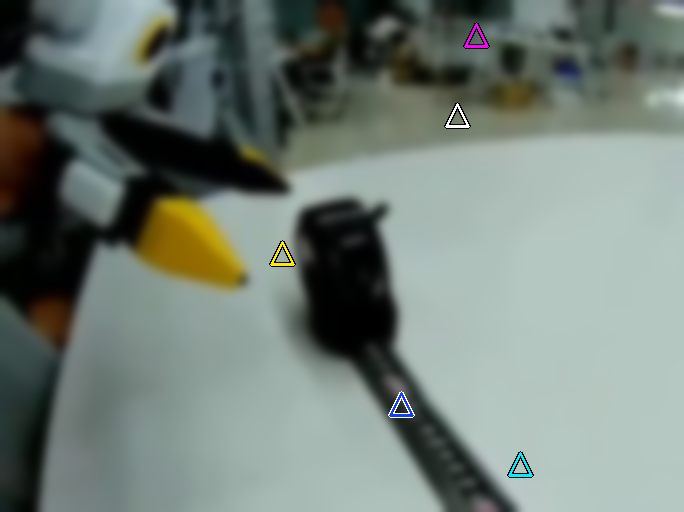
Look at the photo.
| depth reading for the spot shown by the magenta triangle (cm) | 473 |
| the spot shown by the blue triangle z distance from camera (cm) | 27 |
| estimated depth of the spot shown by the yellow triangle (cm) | 48 |
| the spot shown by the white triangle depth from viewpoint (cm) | 408 |
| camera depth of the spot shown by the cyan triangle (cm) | 23 |
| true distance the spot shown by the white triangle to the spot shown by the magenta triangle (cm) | 130 |
